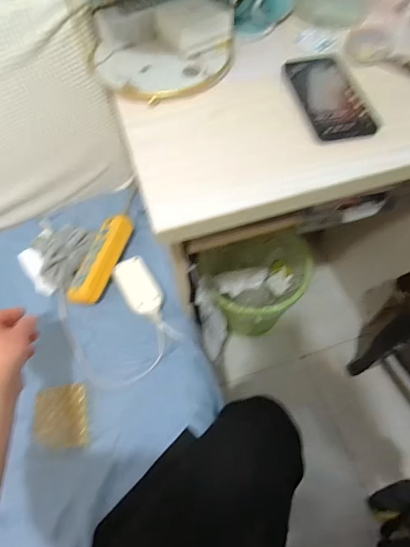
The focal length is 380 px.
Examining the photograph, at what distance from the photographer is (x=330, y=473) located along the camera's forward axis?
942 millimetres

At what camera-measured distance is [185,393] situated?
556mm

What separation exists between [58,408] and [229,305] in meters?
0.407

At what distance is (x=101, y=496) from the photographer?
50.3cm

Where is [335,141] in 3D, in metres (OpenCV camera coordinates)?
(0.148, -0.150, 0.427)

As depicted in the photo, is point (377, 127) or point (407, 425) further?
point (407, 425)

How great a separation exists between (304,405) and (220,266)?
1.444 ft

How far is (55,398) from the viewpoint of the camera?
0.560m

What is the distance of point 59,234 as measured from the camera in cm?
68.5

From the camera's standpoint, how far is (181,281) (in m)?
0.562

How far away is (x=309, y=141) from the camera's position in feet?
1.405

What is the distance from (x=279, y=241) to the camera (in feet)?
3.350

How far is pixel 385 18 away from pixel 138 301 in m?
0.587

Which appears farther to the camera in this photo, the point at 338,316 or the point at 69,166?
the point at 338,316

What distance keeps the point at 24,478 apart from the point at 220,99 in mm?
572

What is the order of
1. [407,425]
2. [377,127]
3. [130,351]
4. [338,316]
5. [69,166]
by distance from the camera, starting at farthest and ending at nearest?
[338,316]
[407,425]
[69,166]
[130,351]
[377,127]

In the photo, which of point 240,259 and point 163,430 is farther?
point 240,259

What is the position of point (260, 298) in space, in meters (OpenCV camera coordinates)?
(0.150, 0.068, 1.019)

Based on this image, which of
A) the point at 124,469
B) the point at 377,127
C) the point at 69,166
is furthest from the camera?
the point at 69,166

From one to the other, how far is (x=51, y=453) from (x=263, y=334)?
66.8 centimetres

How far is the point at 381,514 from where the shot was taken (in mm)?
479

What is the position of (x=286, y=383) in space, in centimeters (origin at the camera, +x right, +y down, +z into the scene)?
(22.7, 30.7, 104.6)

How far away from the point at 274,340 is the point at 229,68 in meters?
0.750
